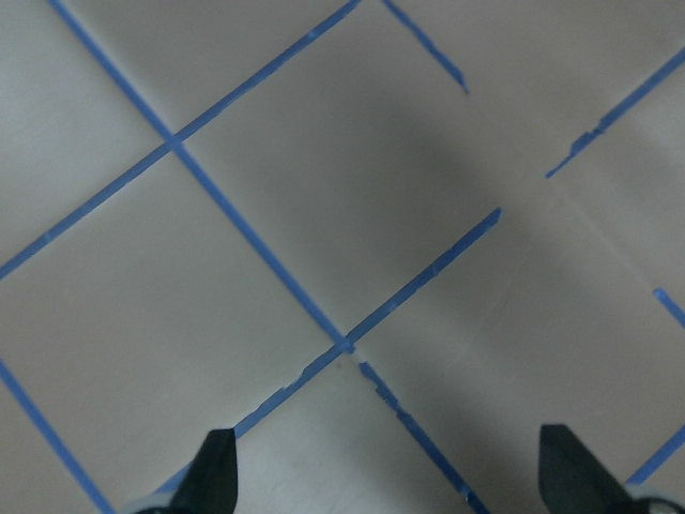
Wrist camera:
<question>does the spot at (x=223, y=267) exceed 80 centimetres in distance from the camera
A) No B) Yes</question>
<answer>A) No</answer>
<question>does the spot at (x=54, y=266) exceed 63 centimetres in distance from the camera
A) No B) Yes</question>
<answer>A) No</answer>
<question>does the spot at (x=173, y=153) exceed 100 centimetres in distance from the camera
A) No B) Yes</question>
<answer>A) No</answer>
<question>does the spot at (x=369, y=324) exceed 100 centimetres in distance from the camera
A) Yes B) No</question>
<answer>B) No</answer>
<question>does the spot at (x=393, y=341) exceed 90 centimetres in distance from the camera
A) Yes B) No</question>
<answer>B) No</answer>
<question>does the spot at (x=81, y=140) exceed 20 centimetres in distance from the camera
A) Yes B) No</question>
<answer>A) Yes</answer>
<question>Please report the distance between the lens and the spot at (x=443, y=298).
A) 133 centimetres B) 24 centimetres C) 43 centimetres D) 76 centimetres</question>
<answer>C) 43 centimetres</answer>
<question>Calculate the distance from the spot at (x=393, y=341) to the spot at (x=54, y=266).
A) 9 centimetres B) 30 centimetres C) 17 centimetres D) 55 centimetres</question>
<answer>B) 30 centimetres</answer>
